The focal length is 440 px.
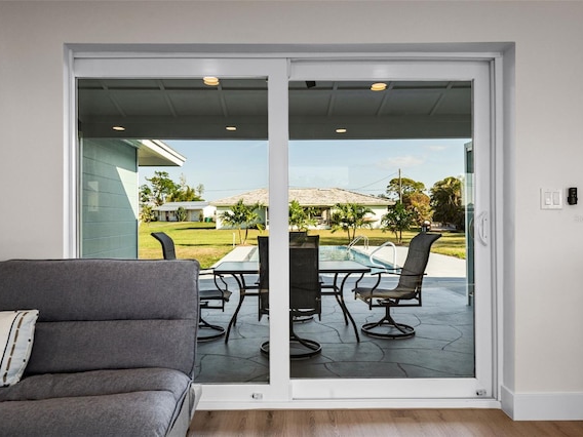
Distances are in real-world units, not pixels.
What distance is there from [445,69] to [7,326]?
112 inches

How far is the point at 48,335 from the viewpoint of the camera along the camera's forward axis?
6.75 ft

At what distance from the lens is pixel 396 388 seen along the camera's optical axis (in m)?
2.85

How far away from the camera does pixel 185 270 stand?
2222 mm

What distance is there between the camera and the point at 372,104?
289cm

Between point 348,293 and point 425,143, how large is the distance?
3.63 feet

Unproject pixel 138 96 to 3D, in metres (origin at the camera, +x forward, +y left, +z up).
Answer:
(2.82, 0.99, 0.78)

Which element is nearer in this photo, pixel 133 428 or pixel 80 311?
pixel 133 428

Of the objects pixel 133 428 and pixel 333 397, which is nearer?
pixel 133 428

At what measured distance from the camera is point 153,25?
2639 millimetres

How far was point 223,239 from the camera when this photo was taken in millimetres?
2876

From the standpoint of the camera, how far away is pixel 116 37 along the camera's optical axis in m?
2.63

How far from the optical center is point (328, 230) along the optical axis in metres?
2.88

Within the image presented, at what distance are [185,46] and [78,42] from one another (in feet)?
2.08

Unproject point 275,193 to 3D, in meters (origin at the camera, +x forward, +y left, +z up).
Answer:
(2.82, 0.10, 0.16)

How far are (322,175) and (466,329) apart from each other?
4.53ft

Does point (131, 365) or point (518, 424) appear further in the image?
point (518, 424)

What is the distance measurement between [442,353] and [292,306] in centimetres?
104

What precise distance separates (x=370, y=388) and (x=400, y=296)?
62 centimetres

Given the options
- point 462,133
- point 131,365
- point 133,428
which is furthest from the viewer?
point 462,133

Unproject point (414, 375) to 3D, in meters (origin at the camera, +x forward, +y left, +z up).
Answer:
(2.87, -0.79, -1.02)

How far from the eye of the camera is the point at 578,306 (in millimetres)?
2697

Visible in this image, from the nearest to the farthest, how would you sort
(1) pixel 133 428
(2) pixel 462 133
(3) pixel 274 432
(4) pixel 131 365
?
1. (1) pixel 133 428
2. (4) pixel 131 365
3. (3) pixel 274 432
4. (2) pixel 462 133
